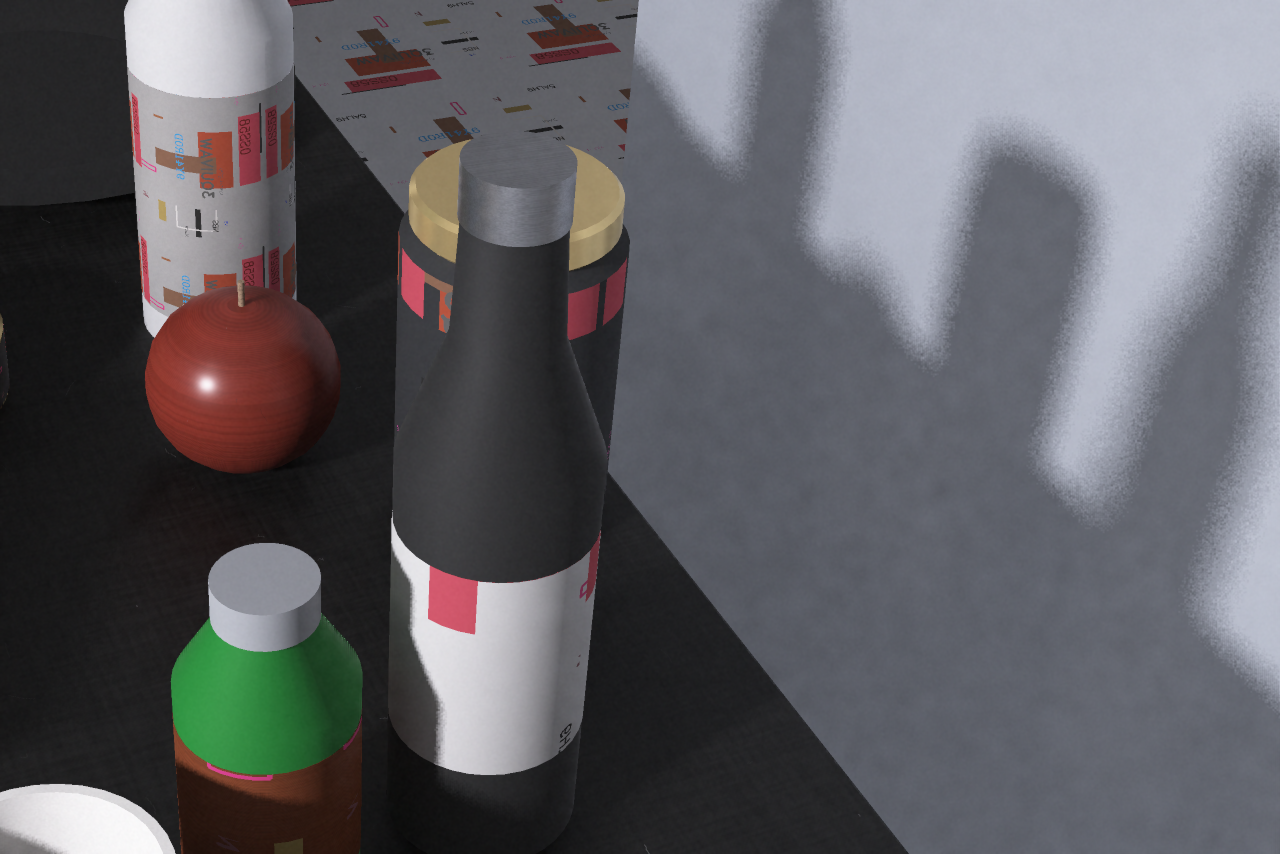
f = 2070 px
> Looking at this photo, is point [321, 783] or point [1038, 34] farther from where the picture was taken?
That's point [1038, 34].
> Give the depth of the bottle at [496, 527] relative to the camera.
Roughly 21.9 inches from the viewpoint.
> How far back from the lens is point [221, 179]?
The depth is 31.3 inches.
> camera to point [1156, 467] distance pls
Roughly 39.2 inches.
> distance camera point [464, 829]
24.7 inches or so.
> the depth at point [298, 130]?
Its depth is about 39.4 inches.
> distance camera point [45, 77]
39.9 inches or so.
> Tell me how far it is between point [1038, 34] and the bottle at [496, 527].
approx 21.7 inches
